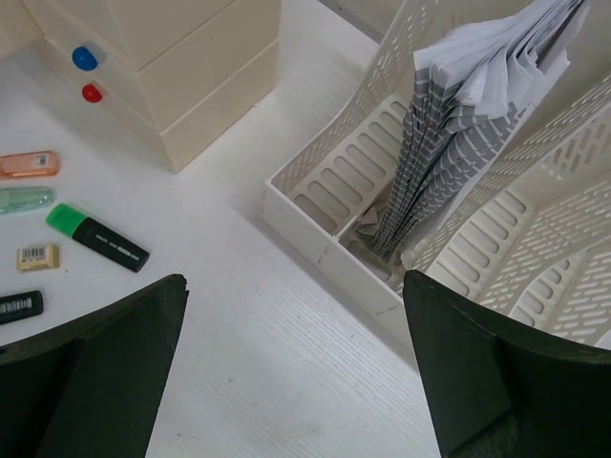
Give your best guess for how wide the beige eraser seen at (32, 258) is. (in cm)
That'd be about 2.3 cm.
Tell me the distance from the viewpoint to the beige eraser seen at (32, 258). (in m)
That's 0.361 m.
